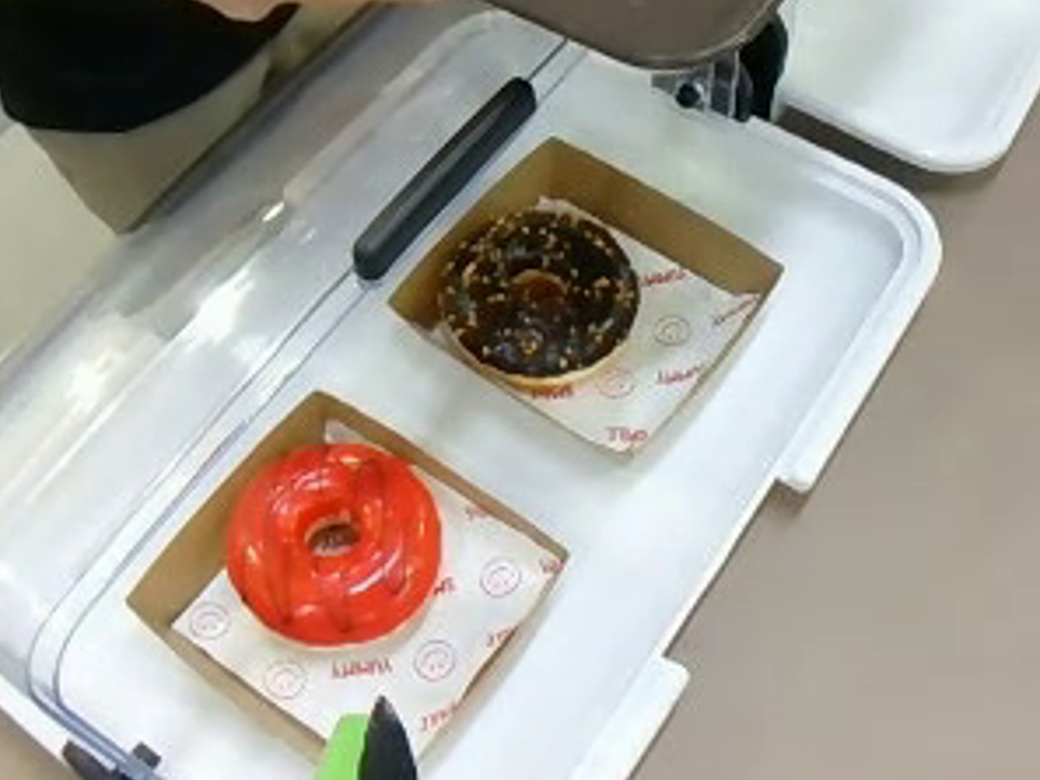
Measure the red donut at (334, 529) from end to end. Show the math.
Physical span ≈ 8.9 cm
Edge pixels: (229, 545), (439, 545)
Span in pixels = 439 − 229 = 210 px
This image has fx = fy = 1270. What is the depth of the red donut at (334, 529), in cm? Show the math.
Depth = focal length × physical span ÷ span in pixels = 1270 × 8.9 ÷ 210 = 53.8 cm
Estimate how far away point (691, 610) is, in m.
0.54
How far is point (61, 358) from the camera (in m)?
0.55
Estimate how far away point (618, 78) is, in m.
0.67
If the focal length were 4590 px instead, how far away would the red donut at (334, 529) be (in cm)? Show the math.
Depth = focal length × physical span ÷ span in pixels = 4590 × 8.9 ÷ 210 = 194.5 cm
